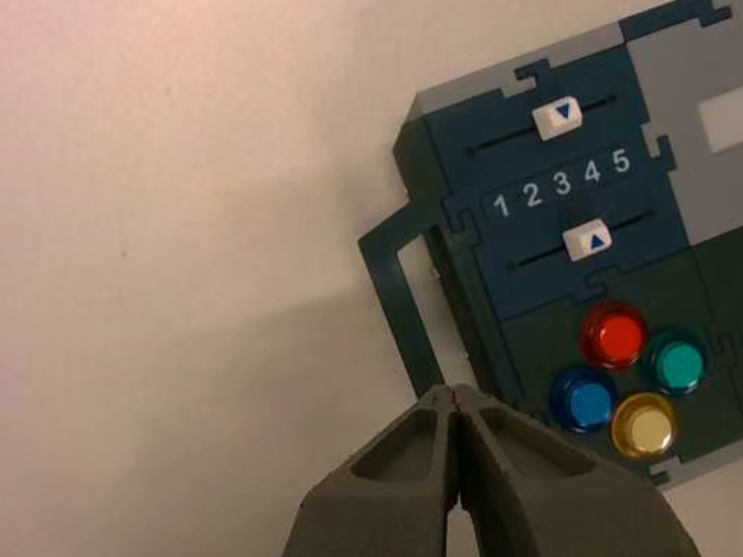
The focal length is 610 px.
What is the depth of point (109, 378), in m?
0.351
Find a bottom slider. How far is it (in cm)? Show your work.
Location: (588, 240)
Edge pixels: (566, 248), (608, 231)
Size in pixels = √((608 − 566)² + (248 − 231)²) = 45 px
True size ≈ 2.0 cm
Distance = focal length × true size ÷ size in pixels = 610 × 2.0 ÷ 45 = 27.1 cm
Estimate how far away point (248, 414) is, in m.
0.360
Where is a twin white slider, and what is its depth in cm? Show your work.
Location: (557, 118)
Edge pixels: (536, 126), (580, 109)
Size in pixels = √((580 − 536)² + (126 − 109)²) = 47 px
True size ≈ 2.0 cm
Distance = focal length × true size ÷ size in pixels = 610 × 2.0 ÷ 47 = 26.0 cm
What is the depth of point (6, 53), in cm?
33.0
